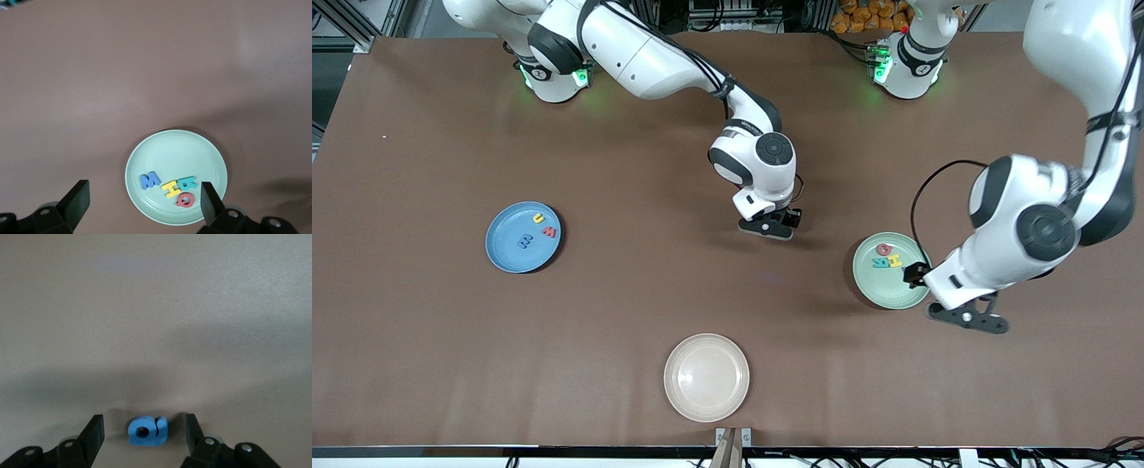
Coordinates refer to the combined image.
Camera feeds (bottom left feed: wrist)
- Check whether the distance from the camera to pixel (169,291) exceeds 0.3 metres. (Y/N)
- N
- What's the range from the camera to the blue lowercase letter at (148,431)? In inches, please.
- I'd say 6.4 inches.
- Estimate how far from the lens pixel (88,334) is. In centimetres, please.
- 16.3 centimetres.
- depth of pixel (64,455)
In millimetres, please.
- I'd estimate 99 millimetres.
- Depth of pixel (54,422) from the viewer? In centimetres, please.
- Around 17.1 centimetres.
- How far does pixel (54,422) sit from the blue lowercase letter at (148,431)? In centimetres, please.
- About 8.7 centimetres.
